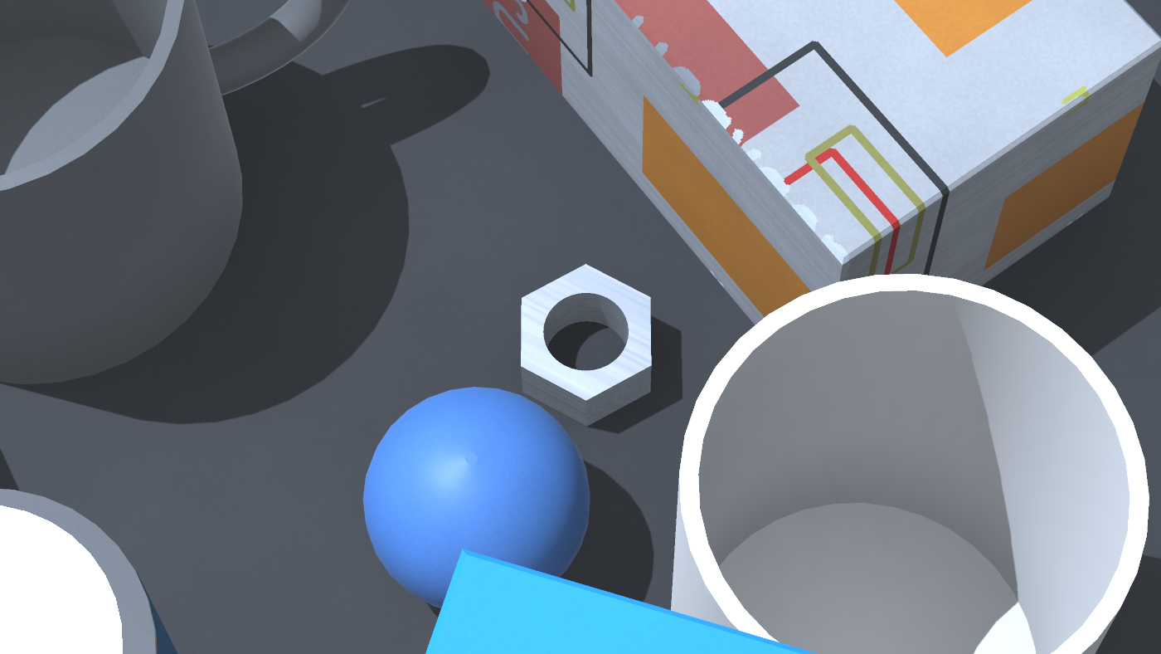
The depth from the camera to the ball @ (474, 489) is 47.5 cm.
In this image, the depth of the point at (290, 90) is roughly 55.8 cm.
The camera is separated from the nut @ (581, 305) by 52.8 cm.
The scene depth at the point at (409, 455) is 48.1 cm.
